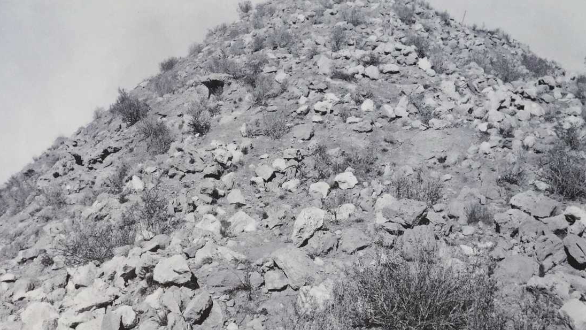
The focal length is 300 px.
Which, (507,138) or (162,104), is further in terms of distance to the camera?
(162,104)

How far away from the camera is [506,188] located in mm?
4207

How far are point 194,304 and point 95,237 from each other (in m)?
2.52

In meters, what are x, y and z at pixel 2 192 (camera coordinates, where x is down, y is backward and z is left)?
(0.93, -10.38, 9.72)

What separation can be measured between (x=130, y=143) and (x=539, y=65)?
12.4m

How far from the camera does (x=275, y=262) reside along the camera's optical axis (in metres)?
3.41

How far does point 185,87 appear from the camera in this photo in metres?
8.88

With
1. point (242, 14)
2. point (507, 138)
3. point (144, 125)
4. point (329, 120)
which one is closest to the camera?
point (507, 138)

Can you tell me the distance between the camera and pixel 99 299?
3.21m

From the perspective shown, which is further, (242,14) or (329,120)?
(242,14)

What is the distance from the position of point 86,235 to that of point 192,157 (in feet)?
6.64

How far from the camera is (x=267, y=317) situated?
286 centimetres

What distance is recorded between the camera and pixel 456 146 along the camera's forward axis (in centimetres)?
514

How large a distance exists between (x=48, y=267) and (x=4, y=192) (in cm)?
865

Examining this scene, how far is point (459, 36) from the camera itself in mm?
10494

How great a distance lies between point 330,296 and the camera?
9.53ft

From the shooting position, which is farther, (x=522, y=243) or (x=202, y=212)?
(x=202, y=212)

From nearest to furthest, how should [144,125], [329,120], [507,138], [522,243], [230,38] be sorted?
[522,243] → [507,138] → [329,120] → [144,125] → [230,38]

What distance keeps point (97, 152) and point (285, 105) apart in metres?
4.75

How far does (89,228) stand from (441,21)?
43.0ft

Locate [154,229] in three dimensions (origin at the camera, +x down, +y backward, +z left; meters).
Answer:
(0.93, -4.37, 1.99)

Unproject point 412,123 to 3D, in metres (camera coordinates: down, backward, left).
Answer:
(-0.83, -5.83, -2.38)

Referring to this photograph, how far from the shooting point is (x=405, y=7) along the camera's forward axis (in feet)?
35.3
